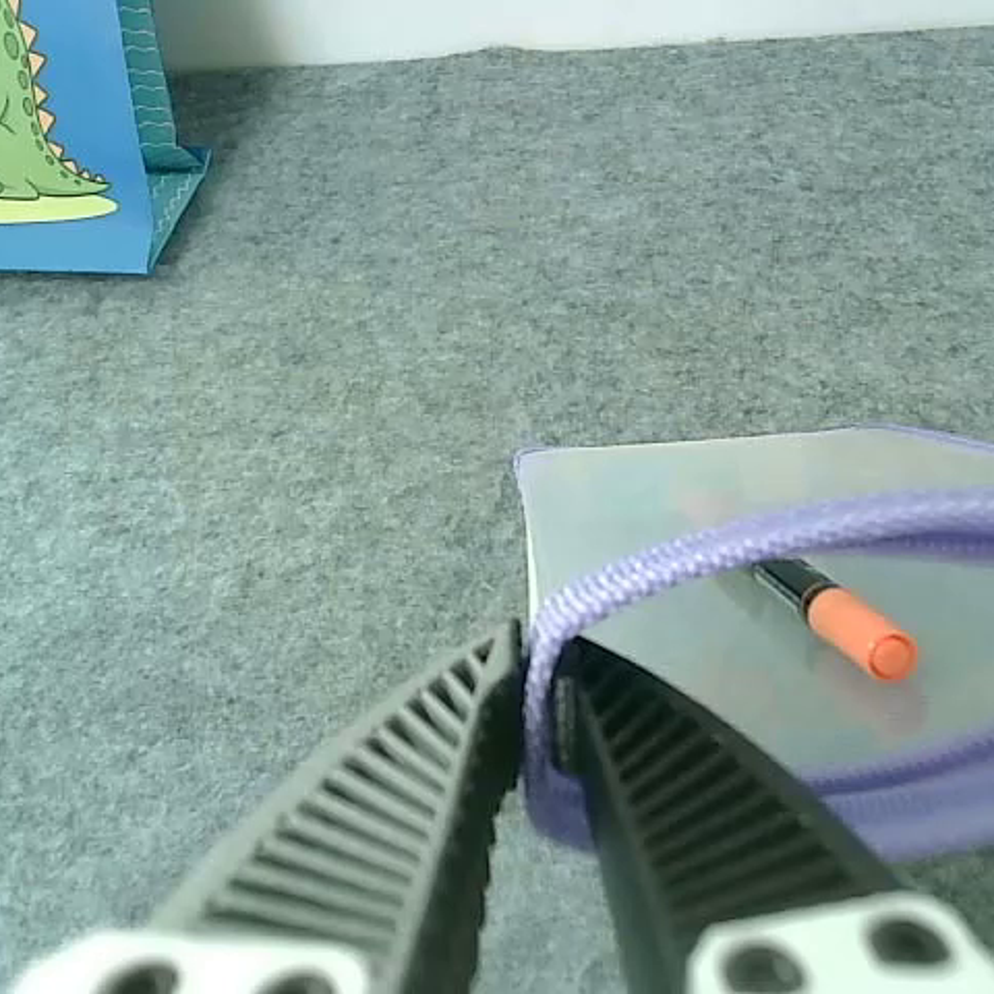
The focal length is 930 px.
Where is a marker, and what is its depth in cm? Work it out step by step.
Location: (831, 609)
Edges: (820, 636), (853, 593)
Size in pixels = sqrt((853 - 820)^2 + (636 - 593)^2) = 54 px
Real size: about 1.6 cm
Distance = focal length * real size / size in pixels = 930 * 1.6 / 54 = 27.6 cm
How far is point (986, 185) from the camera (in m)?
0.39
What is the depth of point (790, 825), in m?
0.09
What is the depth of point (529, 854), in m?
0.26
